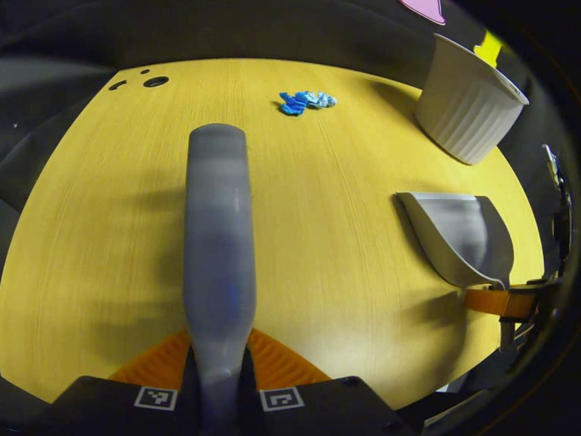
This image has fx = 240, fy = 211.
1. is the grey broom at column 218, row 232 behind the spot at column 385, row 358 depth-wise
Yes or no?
No.
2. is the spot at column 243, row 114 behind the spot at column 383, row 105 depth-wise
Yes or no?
No.
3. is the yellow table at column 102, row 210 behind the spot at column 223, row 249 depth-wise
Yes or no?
Yes.
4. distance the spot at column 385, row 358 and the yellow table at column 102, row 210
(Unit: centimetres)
Estimated: 36.2 centimetres.
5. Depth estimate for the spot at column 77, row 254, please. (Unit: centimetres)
I'd estimate 17.0 centimetres.
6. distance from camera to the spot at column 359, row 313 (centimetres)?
21.9 centimetres, roughly.
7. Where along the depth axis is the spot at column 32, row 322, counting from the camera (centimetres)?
11.0 centimetres.
